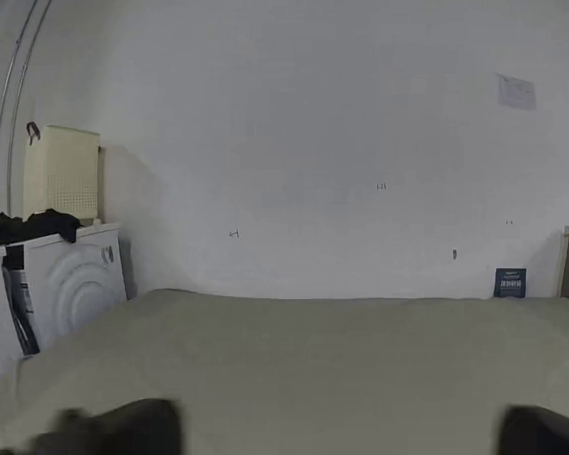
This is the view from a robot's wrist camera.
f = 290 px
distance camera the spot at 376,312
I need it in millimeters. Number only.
930

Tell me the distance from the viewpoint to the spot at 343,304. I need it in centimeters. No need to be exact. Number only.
104

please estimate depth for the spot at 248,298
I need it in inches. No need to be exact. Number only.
46

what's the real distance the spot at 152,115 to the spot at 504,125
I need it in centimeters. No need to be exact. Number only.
168

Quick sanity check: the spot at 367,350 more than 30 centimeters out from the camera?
yep

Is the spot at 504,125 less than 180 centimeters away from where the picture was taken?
yep

